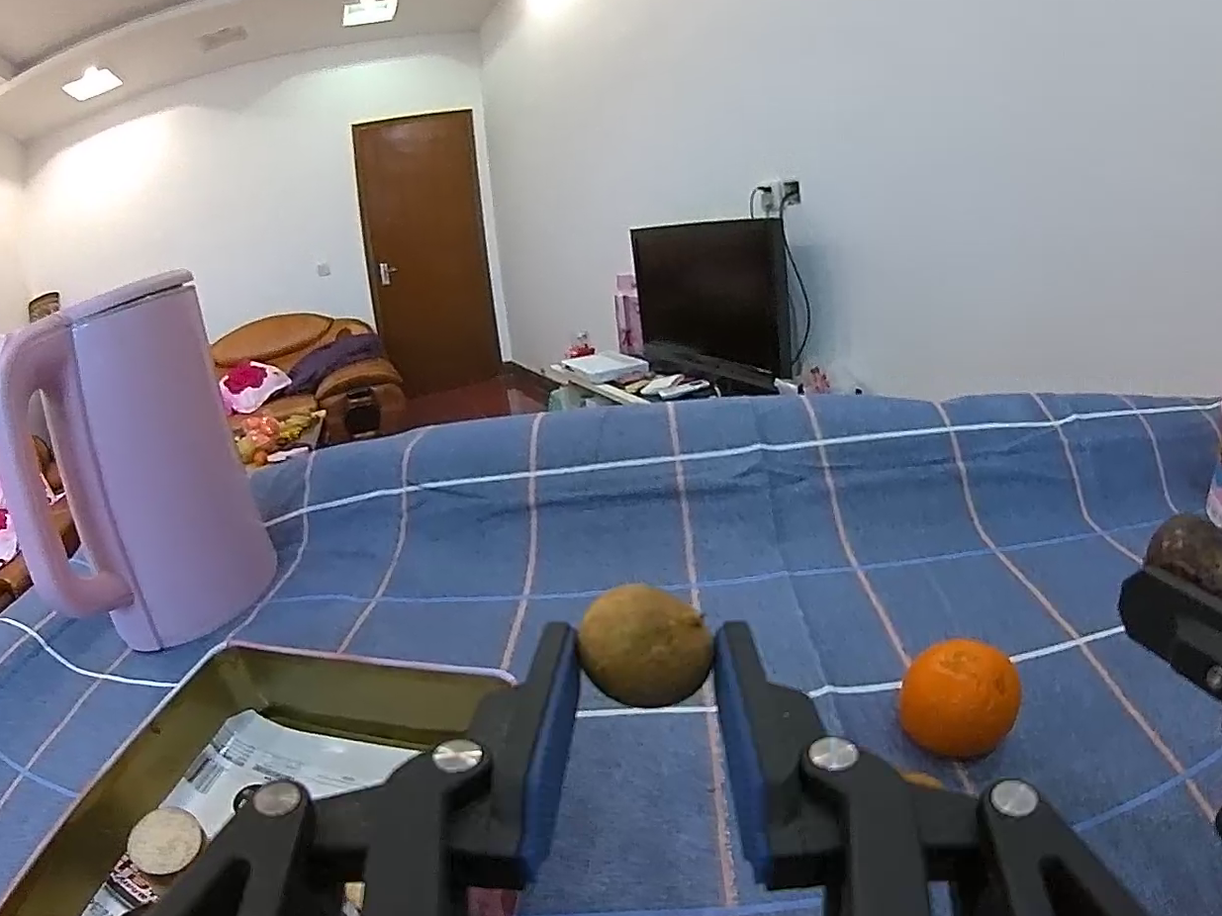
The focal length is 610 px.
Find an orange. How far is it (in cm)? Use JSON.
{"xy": [958, 699], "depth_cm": 17.9}
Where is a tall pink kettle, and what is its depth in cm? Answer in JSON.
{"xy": [128, 465], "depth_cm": 24.7}
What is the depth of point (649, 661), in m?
0.11
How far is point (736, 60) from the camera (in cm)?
151.0
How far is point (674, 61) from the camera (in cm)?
176.1
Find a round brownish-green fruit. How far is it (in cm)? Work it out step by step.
Position in the image: (644, 645)
Opposite edges: (578, 645), (712, 645)
Span in pixels = 712 − 578 = 134 px
Actual span ≈ 2.6 cm
Depth = focal length × actual span ÷ span in pixels = 610 × 2.6 ÷ 134 = 11.8 cm
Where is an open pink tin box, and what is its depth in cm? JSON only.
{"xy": [266, 683], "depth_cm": 21.8}
